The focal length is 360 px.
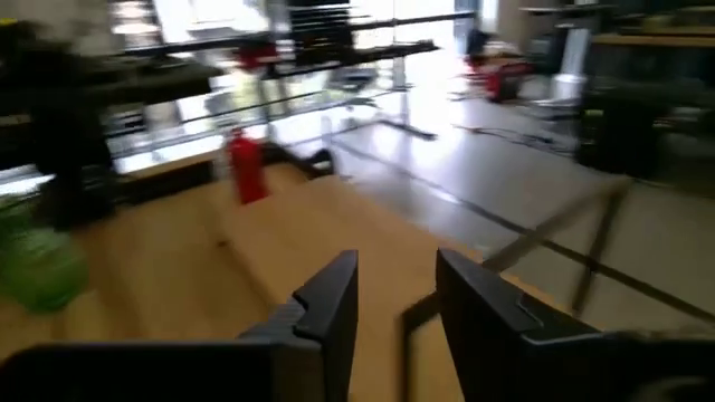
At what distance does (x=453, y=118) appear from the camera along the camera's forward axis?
381.0 cm

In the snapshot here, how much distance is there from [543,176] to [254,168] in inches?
95.88

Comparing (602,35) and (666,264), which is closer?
(666,264)

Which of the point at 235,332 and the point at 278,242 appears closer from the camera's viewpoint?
the point at 235,332

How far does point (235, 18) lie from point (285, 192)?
9.836ft

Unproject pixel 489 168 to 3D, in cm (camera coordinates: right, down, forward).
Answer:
(93.7, -25.0, 272.4)

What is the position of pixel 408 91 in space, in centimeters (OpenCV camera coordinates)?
(43.8, -111.3, 366.1)

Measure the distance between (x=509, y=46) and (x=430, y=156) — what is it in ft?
7.91

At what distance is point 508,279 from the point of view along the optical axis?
14.17 inches

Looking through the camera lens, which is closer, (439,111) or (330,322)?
(330,322)

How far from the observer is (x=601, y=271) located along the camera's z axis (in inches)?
65.92

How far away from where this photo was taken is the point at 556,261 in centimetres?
174.9

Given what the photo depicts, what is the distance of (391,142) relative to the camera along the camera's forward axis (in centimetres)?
333.1

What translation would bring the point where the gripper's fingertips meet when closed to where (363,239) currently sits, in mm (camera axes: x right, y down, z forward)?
(-12, 27, 323)

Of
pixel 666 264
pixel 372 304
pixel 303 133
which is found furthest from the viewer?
pixel 303 133

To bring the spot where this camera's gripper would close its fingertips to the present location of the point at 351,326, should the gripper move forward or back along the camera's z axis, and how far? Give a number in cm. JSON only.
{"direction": "back", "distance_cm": 2.4}

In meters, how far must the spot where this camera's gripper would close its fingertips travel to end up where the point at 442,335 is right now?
0.22

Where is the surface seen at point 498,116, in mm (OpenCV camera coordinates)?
(1401, -886, 3792)

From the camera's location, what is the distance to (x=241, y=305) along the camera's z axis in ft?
1.35

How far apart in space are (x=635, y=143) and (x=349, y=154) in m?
2.09

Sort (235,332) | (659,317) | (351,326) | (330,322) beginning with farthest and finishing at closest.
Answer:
1. (659,317)
2. (235,332)
3. (351,326)
4. (330,322)

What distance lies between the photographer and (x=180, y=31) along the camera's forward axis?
2.84 m

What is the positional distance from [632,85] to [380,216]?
290.2cm

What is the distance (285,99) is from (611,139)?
2.75 meters

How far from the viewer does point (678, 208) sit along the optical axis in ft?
6.88

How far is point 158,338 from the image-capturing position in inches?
14.77

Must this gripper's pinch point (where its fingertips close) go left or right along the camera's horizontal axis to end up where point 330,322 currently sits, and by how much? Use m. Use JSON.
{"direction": "left", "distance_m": 0.017}
